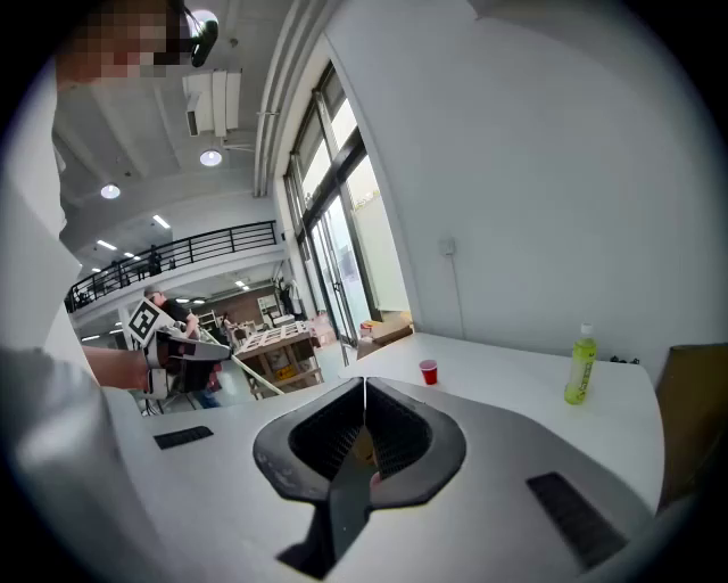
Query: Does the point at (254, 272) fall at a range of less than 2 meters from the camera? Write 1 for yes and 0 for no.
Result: 0
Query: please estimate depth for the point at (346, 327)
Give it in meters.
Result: about 2.850 meters
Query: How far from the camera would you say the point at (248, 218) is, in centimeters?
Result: about 428.2 centimeters
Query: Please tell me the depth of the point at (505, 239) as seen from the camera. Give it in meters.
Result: about 0.602 meters
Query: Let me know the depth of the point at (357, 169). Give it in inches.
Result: about 69.0 inches
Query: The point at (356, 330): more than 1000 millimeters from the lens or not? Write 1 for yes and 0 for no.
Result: 1
